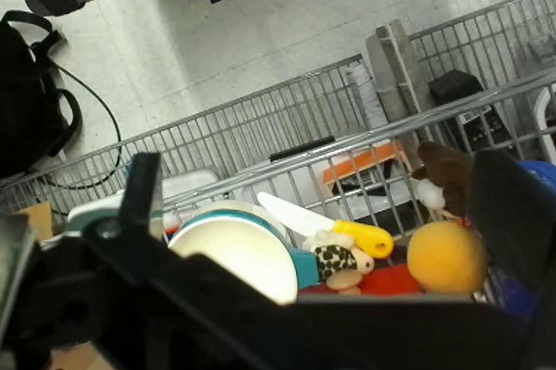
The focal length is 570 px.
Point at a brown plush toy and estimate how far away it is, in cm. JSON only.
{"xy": [443, 177], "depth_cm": 48.7}
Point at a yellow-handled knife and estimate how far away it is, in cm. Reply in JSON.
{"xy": [374, 239], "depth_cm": 51.8}
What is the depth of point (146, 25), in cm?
126.5
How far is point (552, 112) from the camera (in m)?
0.928
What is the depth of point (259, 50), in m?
1.234
